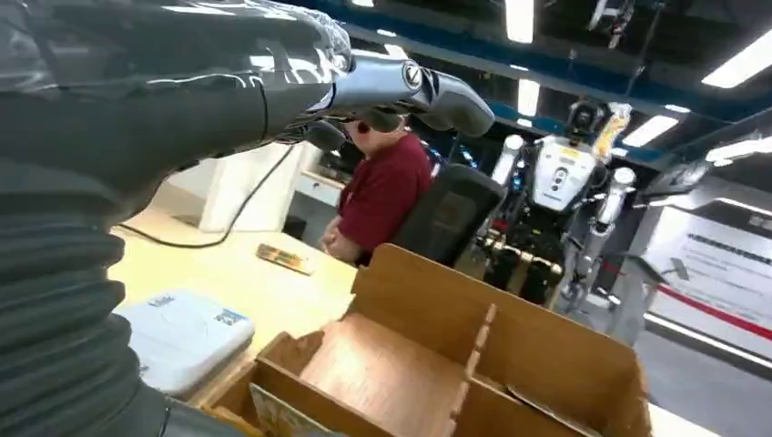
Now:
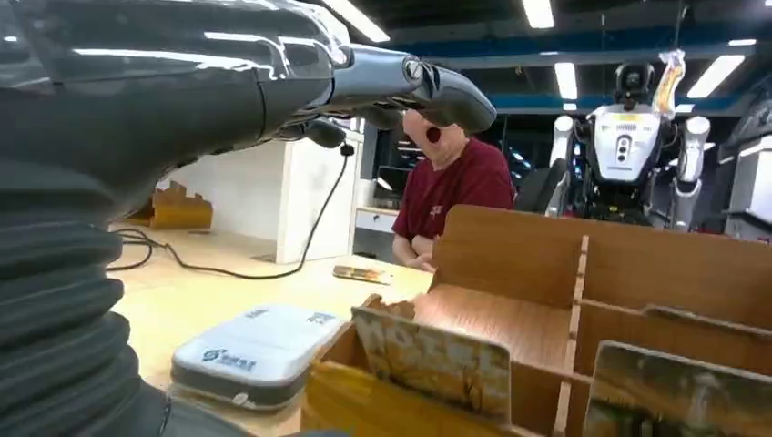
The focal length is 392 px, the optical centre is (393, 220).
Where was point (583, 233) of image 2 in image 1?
[491, 301]
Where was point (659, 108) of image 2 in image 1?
[598, 152]
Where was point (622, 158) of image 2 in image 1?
[555, 188]
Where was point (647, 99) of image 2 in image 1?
[590, 140]
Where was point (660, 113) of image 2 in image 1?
[598, 156]
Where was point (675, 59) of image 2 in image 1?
[621, 112]
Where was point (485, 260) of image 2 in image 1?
[401, 302]
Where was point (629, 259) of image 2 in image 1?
[524, 333]
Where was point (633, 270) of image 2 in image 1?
[525, 343]
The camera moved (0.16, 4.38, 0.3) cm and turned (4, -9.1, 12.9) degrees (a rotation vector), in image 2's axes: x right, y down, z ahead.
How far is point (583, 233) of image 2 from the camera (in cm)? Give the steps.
Same point in image 1: (491, 301)
Lens distortion: small
With the camera's turn undone = (491, 301) rotated by (-4, 9.1, -12.9) degrees = (583, 302)
Disparity in y = 302 - 233 = 69 px
Pixels from centre = 302 - 220 = 82 px
Depth = (focal length * move down - pixels from centre * move ahead) / disparity = (392 * 4.38 - 82 * 0.3) / 69 = (1716.96 - 24.6) / 69 = 1692.36 / 69 = 24.5 cm
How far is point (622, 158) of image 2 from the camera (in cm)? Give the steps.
Same point in image 1: (555, 188)
Lens distortion: small
With the camera's turn undone = (555, 188) rotated by (-4, 9.1, -12.9) degrees = (622, 168)
Disparity in y = 168 - 158 = 10 px
Pixels from centre = 168 - 220 = -52 px
Depth = (focal length * move down - pixels from centre * move ahead) / disparity = (392 * 4.38 - (-52) * 0.3) / 10 = (1716.96 - (-15.6)) / 10 = 1732.56 / 10 = 173.3 cm
